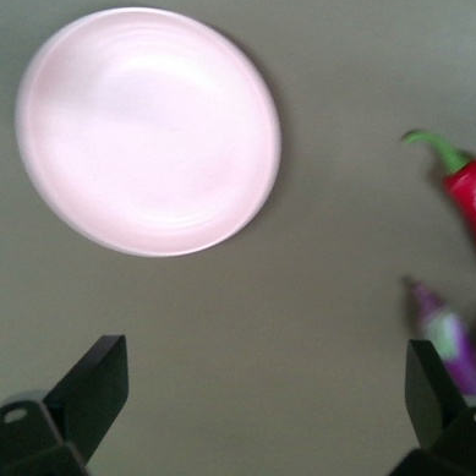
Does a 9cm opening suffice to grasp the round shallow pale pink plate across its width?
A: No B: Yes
A
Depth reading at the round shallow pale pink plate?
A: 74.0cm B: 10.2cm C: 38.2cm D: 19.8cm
C
